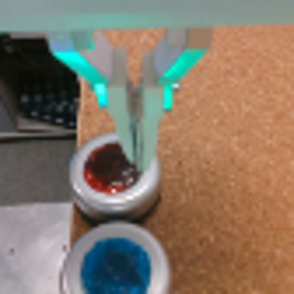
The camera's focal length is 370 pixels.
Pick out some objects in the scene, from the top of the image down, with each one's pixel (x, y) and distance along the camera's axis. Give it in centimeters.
- black keyboard: [50, 96]; 164.6 cm
- silver cup: [131, 204]; 25.2 cm
- silver cup: [159, 281]; 22.0 cm

